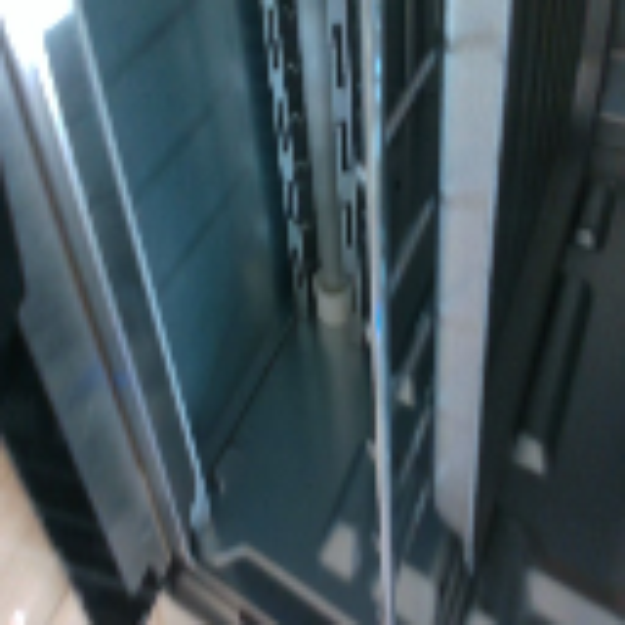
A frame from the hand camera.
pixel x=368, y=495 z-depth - 7.7 inches
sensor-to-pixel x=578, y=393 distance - 8.3 inches
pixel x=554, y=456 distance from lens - 7.8 inches
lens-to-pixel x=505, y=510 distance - 7.4 inches
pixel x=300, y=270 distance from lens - 9.3 inches
